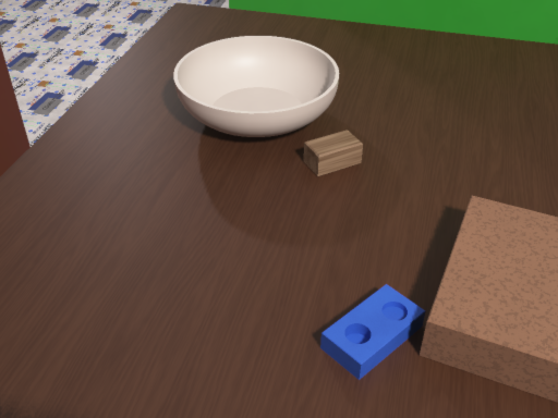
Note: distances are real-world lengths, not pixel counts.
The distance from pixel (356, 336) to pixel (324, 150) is 19.6 centimeters.
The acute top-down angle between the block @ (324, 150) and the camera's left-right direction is 27°.
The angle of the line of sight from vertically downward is 51°.
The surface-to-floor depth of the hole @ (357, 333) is 1.0 centimeters.
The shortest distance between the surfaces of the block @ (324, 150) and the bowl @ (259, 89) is 2.0 centimeters.
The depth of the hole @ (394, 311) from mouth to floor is 0.5 centimeters.
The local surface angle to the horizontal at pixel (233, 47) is 82°.
